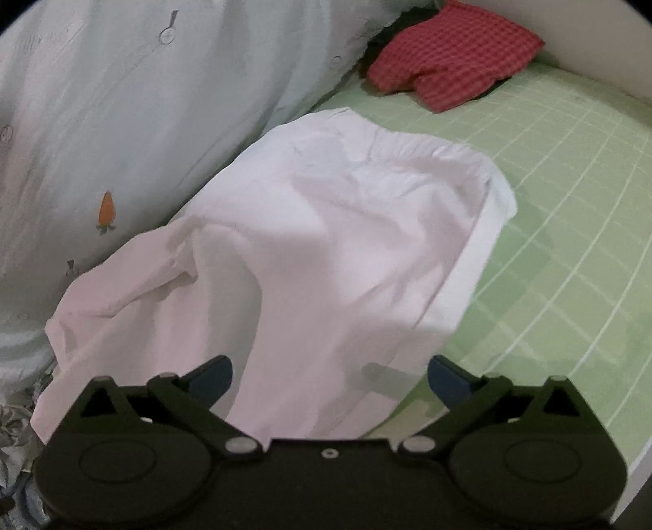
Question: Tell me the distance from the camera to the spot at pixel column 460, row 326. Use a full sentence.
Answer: In camera coordinates, the spot at pixel column 460, row 326 has a depth of 19.6 cm.

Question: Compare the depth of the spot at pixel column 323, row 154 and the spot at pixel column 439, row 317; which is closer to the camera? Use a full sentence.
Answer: Depth-wise, of the spot at pixel column 323, row 154 and the spot at pixel column 439, row 317, the nearer is the spot at pixel column 439, row 317.

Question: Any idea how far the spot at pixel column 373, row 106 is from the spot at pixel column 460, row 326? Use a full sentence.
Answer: The segment joining the spot at pixel column 373, row 106 and the spot at pixel column 460, row 326 has a length of 39.1 cm.

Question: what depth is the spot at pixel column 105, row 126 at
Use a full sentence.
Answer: The spot at pixel column 105, row 126 lies at roughly 27.0 cm from the camera.

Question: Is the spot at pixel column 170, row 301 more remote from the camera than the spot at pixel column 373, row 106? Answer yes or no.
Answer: No

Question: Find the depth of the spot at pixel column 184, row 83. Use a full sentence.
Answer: The z-distance from the camera to the spot at pixel column 184, row 83 is 30.6 cm.

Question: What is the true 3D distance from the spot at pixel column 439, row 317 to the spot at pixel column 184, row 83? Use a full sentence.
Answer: Measured point to point, the spot at pixel column 439, row 317 and the spot at pixel column 184, row 83 are 41.0 cm apart.

